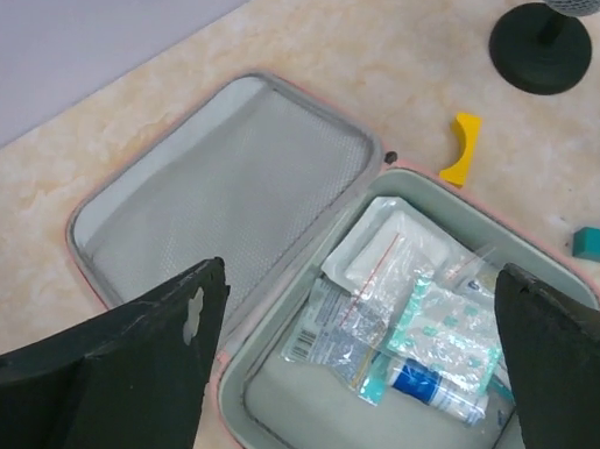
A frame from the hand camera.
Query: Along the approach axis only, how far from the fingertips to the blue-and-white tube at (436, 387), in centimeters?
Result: 7.1
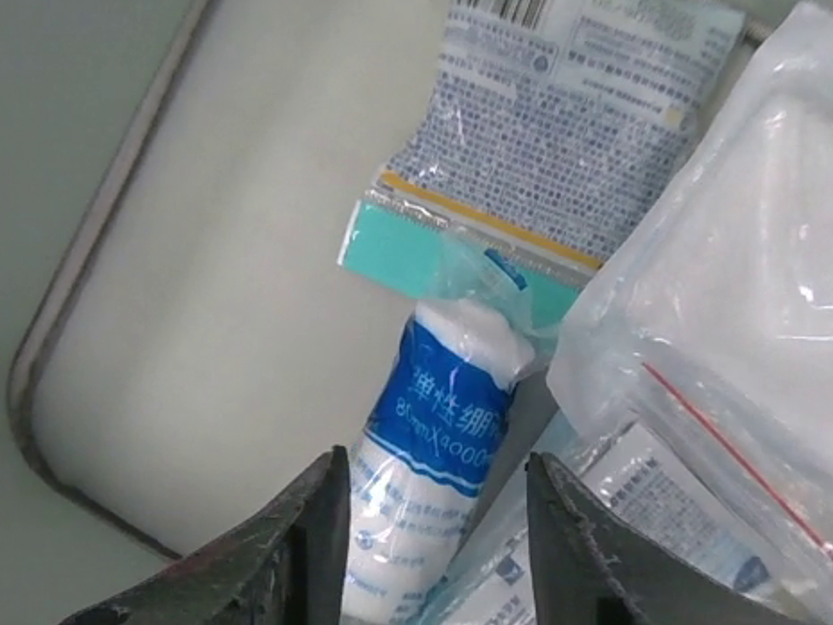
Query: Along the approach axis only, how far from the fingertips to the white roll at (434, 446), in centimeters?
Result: 2.3
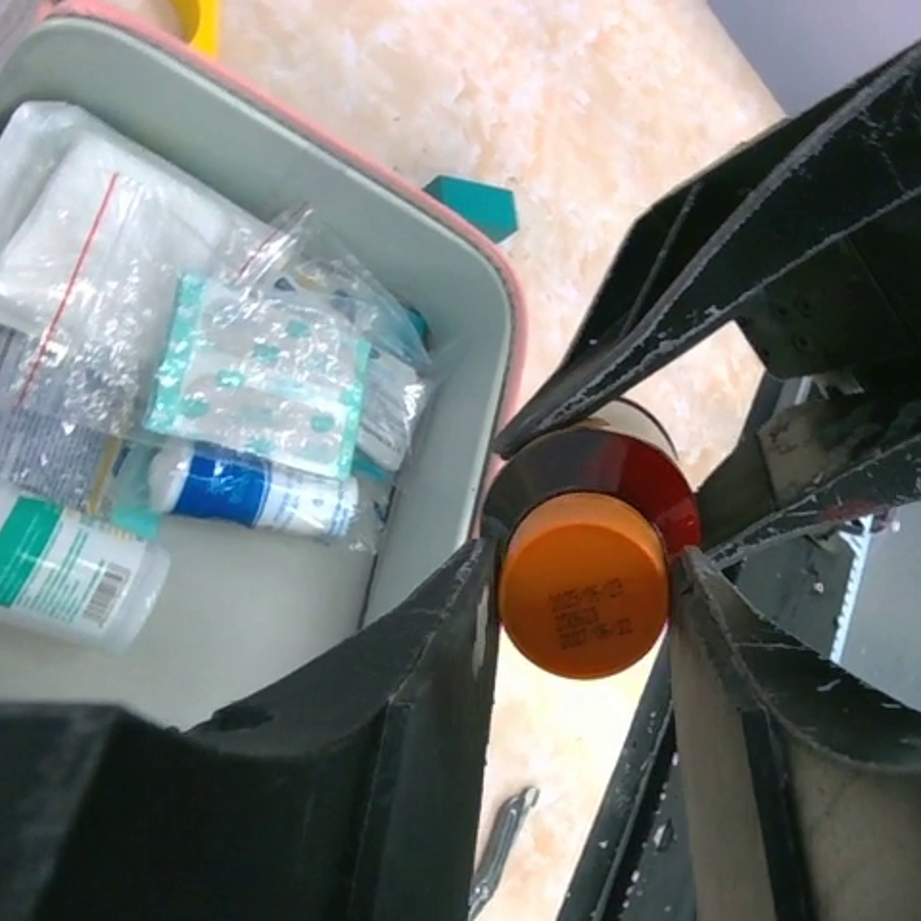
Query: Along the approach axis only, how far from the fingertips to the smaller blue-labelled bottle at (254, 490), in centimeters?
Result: 12.9
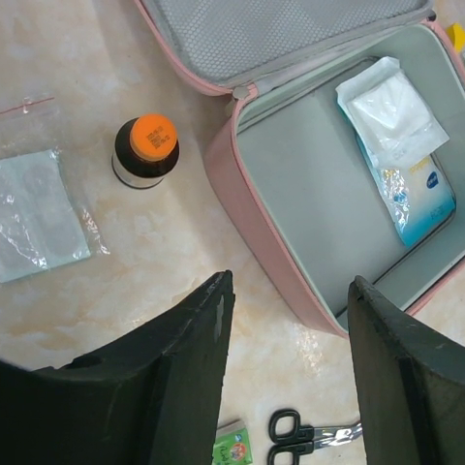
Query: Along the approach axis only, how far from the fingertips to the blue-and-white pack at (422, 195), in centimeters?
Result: 24.6
